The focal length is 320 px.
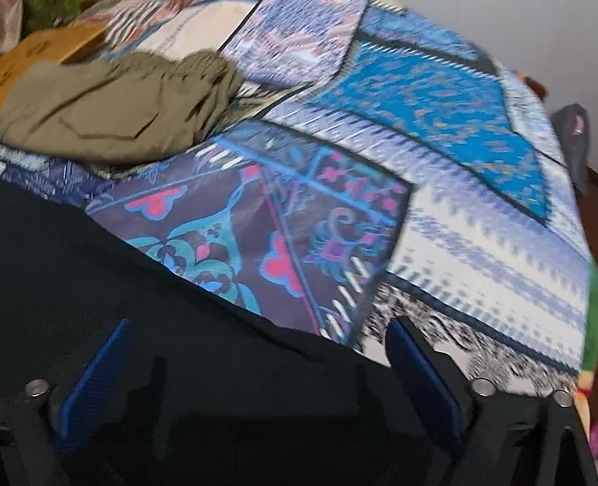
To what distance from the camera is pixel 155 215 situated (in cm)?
21.3

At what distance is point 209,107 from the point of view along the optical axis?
0.298m

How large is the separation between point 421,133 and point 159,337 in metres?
0.271

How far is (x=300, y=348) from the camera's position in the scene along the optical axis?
161mm

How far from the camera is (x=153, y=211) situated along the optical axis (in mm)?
214

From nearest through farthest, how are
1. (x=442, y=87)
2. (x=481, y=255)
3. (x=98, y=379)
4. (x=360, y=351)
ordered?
(x=98, y=379)
(x=360, y=351)
(x=481, y=255)
(x=442, y=87)

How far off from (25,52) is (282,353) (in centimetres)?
101.1

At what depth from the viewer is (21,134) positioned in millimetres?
260

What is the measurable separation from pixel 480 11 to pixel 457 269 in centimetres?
139.4

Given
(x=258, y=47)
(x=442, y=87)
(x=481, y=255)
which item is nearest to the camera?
(x=481, y=255)

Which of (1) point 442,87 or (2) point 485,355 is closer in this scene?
(2) point 485,355

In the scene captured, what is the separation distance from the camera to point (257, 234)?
21.5 cm

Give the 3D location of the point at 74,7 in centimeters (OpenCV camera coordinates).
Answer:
(-98.1, -108.7, 90.2)

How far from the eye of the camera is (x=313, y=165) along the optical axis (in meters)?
0.245

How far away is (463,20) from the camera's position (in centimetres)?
101.0

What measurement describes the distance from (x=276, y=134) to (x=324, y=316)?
148mm

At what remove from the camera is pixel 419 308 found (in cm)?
20.4

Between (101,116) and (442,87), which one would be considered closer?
(101,116)

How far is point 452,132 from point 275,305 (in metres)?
0.244

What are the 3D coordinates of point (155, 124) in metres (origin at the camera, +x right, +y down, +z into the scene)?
(-0.140, -0.118, 0.283)

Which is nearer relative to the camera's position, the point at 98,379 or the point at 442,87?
the point at 98,379

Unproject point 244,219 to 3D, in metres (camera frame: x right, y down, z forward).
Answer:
(-0.037, -0.016, 0.220)

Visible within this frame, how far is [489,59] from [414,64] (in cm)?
17.7
